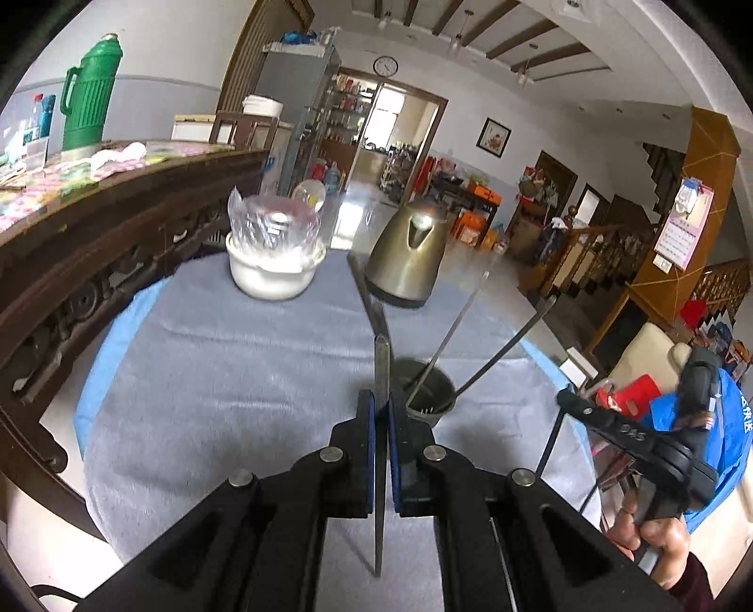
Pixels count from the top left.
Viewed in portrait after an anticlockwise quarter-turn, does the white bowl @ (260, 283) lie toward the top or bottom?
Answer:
Bottom.
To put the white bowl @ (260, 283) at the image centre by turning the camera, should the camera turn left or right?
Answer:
Left.
